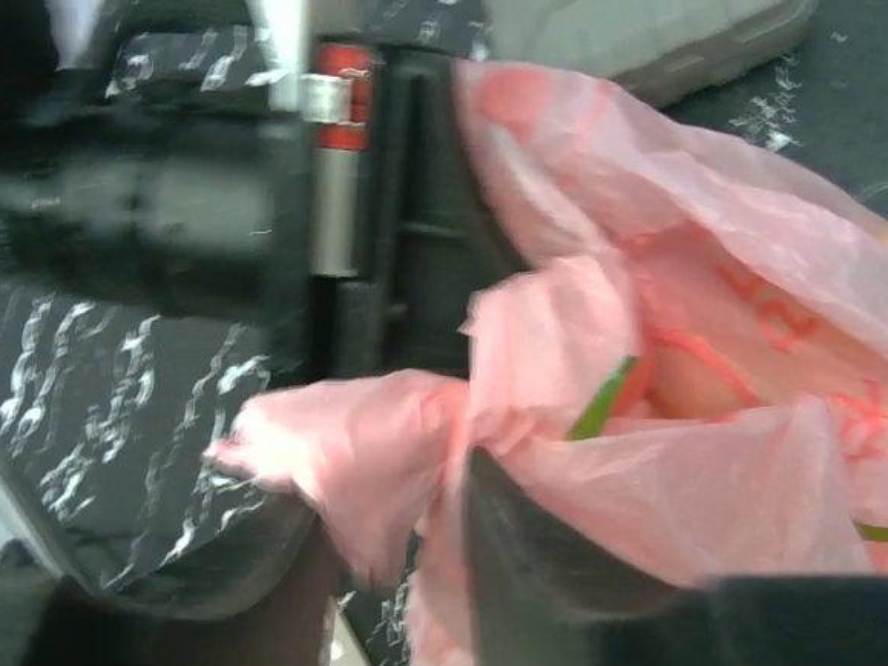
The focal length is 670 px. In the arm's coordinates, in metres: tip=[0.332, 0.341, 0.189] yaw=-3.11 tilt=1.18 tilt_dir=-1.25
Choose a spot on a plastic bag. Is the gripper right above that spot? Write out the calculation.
Plastic bag: pixel (827, 441)
Where the gripper would land: (608, 484)
Offset right in the image ≈ 0.085 m
Offset up in the image ≈ 0.001 m
Image right, in the arm's axes = (cos(yaw), sin(yaw)) = (cos(-3.11), sin(-3.11)) = (-1.000, -0.032)
Image up, in the arm's axes = (-sin(yaw), cos(yaw)) = (0.032, -1.000)
Move = offset right · image right + offset up · image up = 0.085 · (-1.000, -0.032) + 0.001 · (0.032, -1.000) = (-0.085, -0.004) m
Goal = tip + move = (0.332, 0.341) + (-0.085, -0.004) = (0.247, 0.337) m
Length of the move = √((-0.085)² + (-0.004)²) = 0.085 m
Lined up (within 0.02 m)? 0.085 ≥ 0.02, so no
